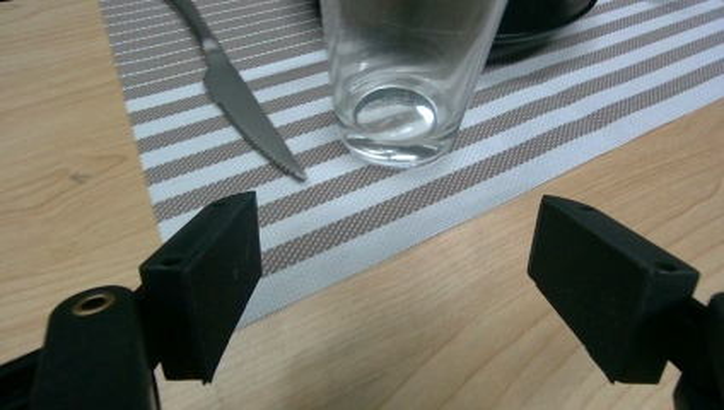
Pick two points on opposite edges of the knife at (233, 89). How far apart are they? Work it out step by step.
True size ≈ 2.2 cm
Edges: (214, 103), (245, 82)
Apparent size = √((245 − 214)² + (103 − 82)²) = 37 px
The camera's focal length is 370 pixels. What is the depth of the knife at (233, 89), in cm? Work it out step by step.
Distance from the camera = focal length × true size ÷ apparent size = 370 × 2.2 ÷ 37 = 22.0 cm
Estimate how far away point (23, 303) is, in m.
0.138
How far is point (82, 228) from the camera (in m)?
0.157
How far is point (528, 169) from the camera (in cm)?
18.4
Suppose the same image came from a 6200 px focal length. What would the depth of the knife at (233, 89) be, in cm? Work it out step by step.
Distance from the camera = focal length × true size ÷ apparent size = 6200 × 2.2 ÷ 37 = 368.6 cm
